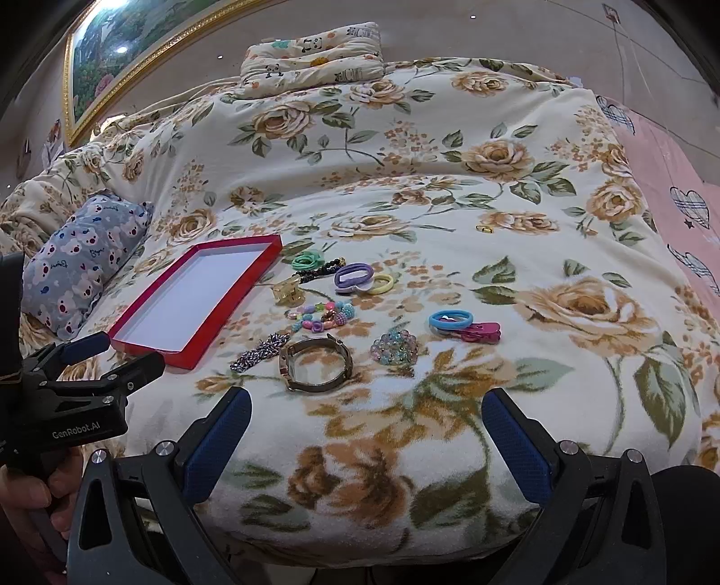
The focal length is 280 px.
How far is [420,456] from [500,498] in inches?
2.45

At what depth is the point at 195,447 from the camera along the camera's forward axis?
0.07 meters

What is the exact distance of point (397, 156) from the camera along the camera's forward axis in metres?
0.62

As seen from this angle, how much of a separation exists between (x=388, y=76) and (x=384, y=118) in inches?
6.03

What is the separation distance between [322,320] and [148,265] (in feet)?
2.18

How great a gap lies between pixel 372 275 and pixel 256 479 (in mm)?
243

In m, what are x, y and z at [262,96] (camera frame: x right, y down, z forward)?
(-0.302, -0.621, 0.595)

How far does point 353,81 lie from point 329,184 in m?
0.33

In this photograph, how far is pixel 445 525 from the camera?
0.13 m

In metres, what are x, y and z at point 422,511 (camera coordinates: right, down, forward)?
(0.035, 0.127, 0.136)

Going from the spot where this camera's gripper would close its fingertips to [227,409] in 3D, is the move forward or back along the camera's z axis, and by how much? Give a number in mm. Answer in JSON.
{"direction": "back", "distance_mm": 37}

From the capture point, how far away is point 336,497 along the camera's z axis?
0.488 feet

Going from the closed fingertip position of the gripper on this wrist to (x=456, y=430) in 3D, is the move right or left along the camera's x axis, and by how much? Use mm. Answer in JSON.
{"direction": "right", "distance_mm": 60}

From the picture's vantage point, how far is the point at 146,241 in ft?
2.22

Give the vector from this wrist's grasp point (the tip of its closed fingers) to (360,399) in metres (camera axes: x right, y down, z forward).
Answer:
(-0.005, 0.030, 0.066)

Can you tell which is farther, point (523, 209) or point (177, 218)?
point (177, 218)

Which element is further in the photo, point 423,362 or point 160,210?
point 160,210

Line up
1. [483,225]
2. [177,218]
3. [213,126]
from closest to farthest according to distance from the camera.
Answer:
[483,225]
[213,126]
[177,218]

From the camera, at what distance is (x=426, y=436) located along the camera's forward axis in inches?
6.59

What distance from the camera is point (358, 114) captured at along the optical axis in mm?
594

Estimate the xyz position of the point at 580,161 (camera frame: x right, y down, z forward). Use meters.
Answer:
(0.522, -0.356, 0.448)

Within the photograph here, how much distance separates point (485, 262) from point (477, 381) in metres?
0.20

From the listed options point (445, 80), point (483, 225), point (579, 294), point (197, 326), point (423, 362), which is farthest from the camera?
point (445, 80)

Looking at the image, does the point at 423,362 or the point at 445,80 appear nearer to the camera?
the point at 423,362

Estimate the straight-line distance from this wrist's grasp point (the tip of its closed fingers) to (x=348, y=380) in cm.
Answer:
8.7

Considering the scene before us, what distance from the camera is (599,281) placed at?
248mm

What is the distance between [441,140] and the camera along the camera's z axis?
597 millimetres
